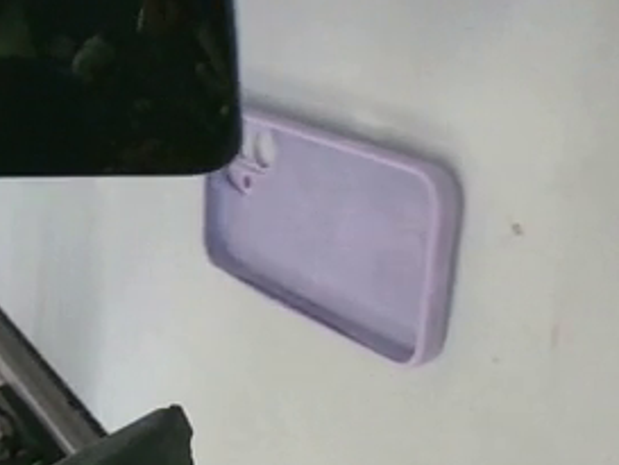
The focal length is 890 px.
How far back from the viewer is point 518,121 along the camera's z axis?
28.6 cm

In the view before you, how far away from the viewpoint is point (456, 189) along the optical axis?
1.018ft

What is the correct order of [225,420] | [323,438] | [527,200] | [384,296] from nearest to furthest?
[527,200] < [384,296] < [323,438] < [225,420]

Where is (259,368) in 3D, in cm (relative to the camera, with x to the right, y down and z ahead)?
(-2.4, 6.3, 42.2)

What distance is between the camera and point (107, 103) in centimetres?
18.0

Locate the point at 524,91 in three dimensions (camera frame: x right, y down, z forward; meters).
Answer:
(0.069, -0.046, 0.283)

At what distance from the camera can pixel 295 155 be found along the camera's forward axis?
0.382 m

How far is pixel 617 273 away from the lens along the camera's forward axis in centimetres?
25.9

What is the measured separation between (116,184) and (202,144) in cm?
34.0

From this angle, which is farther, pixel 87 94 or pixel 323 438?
pixel 323 438

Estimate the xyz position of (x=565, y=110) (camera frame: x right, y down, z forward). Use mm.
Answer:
(79, -39, 270)

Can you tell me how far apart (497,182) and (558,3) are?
0.060 metres

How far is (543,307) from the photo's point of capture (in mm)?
283

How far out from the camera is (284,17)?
1.250 ft

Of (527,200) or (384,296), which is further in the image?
(384,296)

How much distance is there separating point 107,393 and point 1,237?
6.88 inches

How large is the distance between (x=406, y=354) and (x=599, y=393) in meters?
0.087

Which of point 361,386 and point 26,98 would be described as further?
point 361,386

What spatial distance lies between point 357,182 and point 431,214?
1.74 inches

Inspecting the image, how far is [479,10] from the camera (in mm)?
296

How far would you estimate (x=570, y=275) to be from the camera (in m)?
0.274

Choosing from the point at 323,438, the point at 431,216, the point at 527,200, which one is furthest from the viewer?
the point at 323,438
